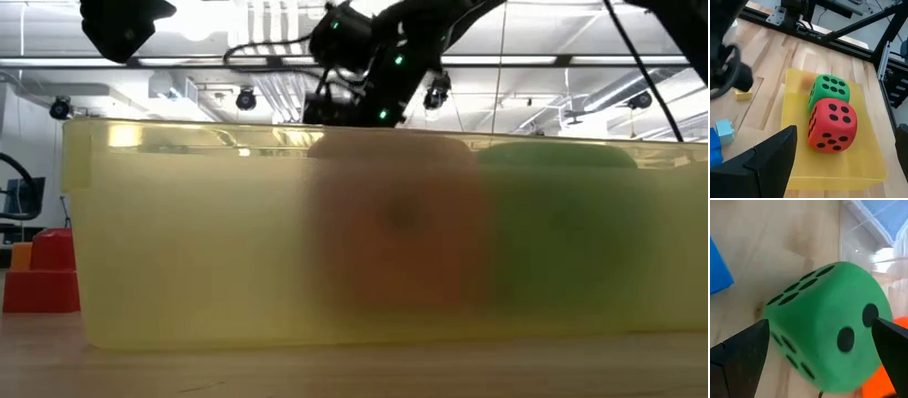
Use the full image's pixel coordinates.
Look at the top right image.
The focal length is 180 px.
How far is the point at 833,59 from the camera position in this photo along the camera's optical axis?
64.6cm

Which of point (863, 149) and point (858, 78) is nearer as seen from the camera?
point (863, 149)

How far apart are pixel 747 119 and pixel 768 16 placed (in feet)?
1.576

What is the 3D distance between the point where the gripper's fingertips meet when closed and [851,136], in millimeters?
225

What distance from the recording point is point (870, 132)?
346mm

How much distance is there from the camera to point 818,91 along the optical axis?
0.377 m

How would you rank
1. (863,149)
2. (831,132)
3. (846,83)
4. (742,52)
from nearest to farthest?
(831,132)
(863,149)
(846,83)
(742,52)

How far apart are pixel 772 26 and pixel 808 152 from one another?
0.503 metres

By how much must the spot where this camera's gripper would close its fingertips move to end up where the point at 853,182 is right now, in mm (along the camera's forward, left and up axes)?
(186, -53, -123)

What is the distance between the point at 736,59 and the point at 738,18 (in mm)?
474

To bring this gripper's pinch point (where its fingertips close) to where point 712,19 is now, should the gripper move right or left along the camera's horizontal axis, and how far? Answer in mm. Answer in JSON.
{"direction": "left", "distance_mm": 138}

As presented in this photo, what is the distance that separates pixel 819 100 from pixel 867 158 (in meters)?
0.156

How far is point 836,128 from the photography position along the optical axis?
1.015 ft

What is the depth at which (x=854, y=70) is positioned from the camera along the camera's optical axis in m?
0.635

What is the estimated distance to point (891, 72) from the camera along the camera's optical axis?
0.729m

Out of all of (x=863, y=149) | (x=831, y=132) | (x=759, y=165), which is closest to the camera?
(x=759, y=165)

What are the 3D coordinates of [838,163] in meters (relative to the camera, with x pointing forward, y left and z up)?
(0.353, -0.061, -0.130)

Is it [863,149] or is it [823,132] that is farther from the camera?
[863,149]

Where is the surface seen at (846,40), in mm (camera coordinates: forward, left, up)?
(798, -172, 266)

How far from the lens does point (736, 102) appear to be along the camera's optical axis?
397 millimetres

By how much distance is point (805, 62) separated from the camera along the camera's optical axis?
1.906ft

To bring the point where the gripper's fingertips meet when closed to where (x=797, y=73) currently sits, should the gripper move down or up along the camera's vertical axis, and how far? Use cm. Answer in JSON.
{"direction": "up", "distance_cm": 7.9}

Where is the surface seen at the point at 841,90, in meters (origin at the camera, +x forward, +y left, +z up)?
(0.388, -0.072, 0.019)

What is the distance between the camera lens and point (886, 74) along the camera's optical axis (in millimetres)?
739

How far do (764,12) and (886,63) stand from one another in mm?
524

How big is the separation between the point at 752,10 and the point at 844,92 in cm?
53.0
